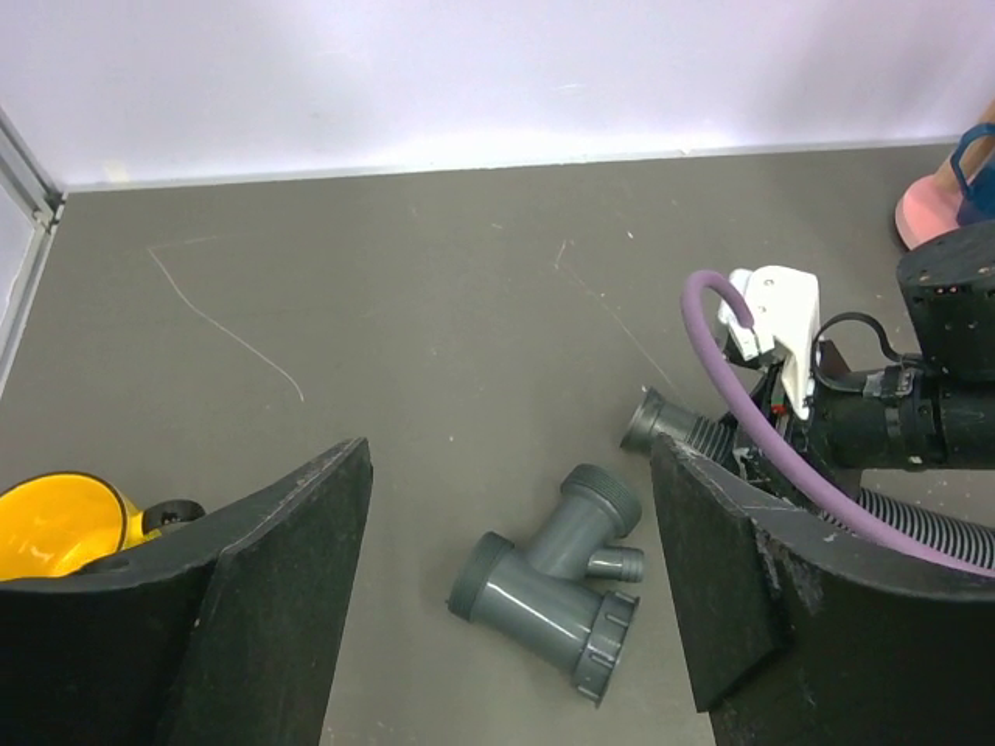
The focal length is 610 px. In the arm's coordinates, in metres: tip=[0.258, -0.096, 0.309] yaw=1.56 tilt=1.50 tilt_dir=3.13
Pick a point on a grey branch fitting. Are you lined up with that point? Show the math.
Grey branch fitting: pixel (526, 594)
Going straight down, the gripper lands at: (481, 675)
Error right in the picture ≈ 0.026 m
Error up in the picture ≈ 0.036 m
Picture right, in the arm's axes = (cos(yaw), sin(yaw)) = (cos(1.56), sin(1.56)) = (0.011, 1.000)
Picture up, in the arm's axes = (-sin(yaw), cos(yaw)) = (-1.000, 0.011)
Move = error right × picture right + error up × picture up = 0.026 × (0.011, 1.000) + 0.036 × (-1.000, 0.011) = (-0.036, 0.026) m
New position = tip + move = (0.258, -0.096) + (-0.036, 0.026) = (0.222, -0.070) m
Distance to move = √((-0.036)² + 0.026²) = 0.044 m
Lined up (within 0.02 m)? 0.044 ≥ 0.02, so no
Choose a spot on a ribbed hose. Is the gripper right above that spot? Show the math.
Ribbed hose: pixel (955, 536)
Going straight down, the gripper lands at: (481, 675)
Error right in the picture ≈ 0.325 m
Error up in the picture ≈ 0.084 m
Picture right, in the arm's axes = (cos(yaw), sin(yaw)) = (cos(1.56), sin(1.56)) = (0.011, 1.000)
Picture up, in the arm's axes = (-sin(yaw), cos(yaw)) = (-1.000, 0.011)
Move = error right × picture right + error up × picture up = 0.325 × (0.011, 1.000) + 0.084 × (-1.000, 0.011) = (-0.080, 0.326) m
New position = tip + move = (0.258, -0.096) + (-0.080, 0.326) = (0.178, 0.230) m
Distance to move = √((-0.080)² + 0.326²) = 0.336 m
Lined up (within 0.02 m)? 0.336 ≥ 0.02, so no
